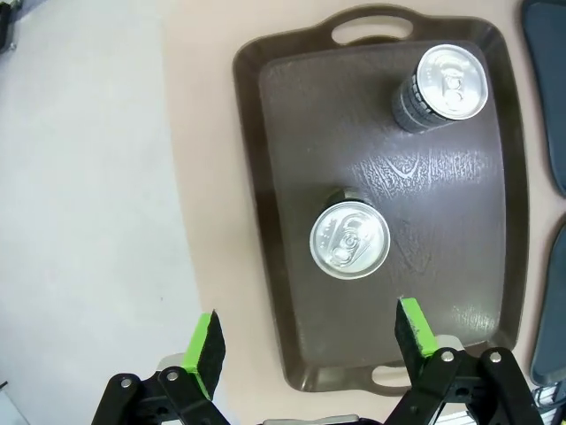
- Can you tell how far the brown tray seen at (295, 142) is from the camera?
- 31.3 centimetres
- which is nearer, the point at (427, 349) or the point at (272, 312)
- the point at (427, 349)
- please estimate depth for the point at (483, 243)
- 30.0 centimetres
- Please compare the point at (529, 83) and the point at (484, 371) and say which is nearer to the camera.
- the point at (484, 371)
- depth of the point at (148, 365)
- 41.1 centimetres
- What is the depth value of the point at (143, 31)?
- 31.6 centimetres
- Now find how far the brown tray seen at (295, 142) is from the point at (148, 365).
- 37.5 centimetres
